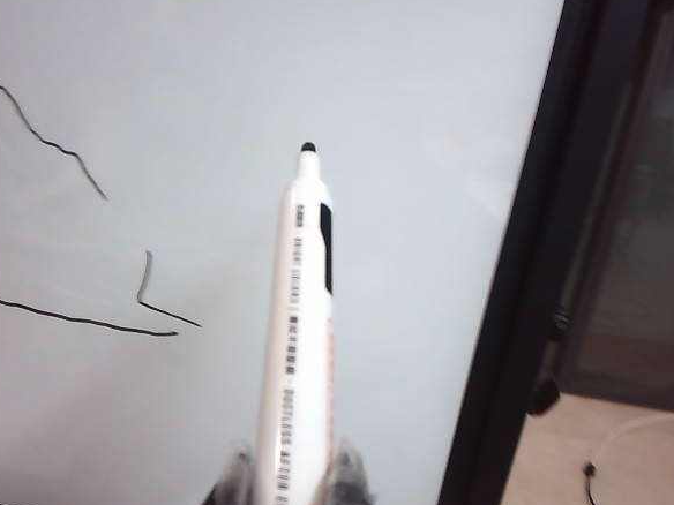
1. Locate a slim white plastic pen and estimate the distance from the camera (cm). If something is missing from the image, reply 'n/a'.
(x=299, y=366), 9.8 cm
